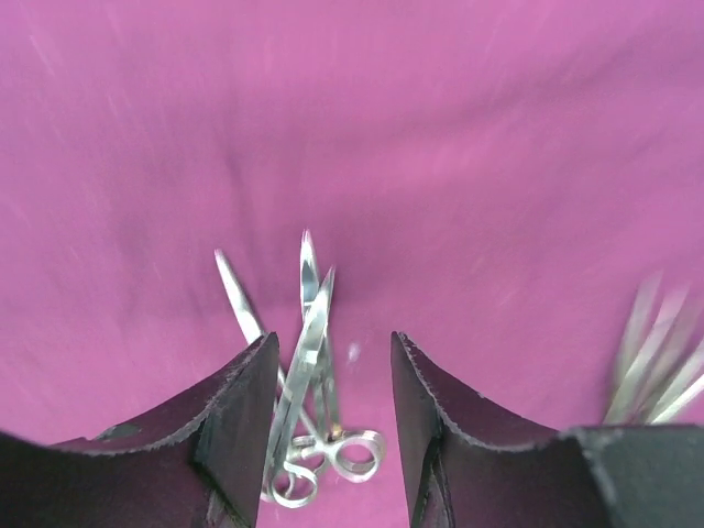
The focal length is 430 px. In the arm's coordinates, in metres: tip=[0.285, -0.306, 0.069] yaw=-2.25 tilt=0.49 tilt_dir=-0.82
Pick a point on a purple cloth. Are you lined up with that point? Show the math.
Purple cloth: at (490, 162)
Where the gripper would land: (331, 282)
Gap right in the image ≈ 0.068 m
Gap up in the image ≈ 0.054 m
Image right, in the arm's axes = (cos(yaw), sin(yaw)) = (cos(-2.25), sin(-2.25)) = (-0.628, -0.778)
Image up, in the arm's axes = (-sin(yaw), cos(yaw)) = (0.778, -0.628)
Move = gap right × image right + gap up × image up = 0.068 × (-0.628, -0.778) + 0.054 × (0.778, -0.628) = (-0.001, -0.087) m
Goal = tip + move = (0.285, -0.306) + (-0.001, -0.087) = (0.284, -0.393) m
Distance to move = √((-0.001)² + (-0.087)²) = 0.087 m
Lined up (within 0.02 m)? 0.087 ≥ 0.02, so no
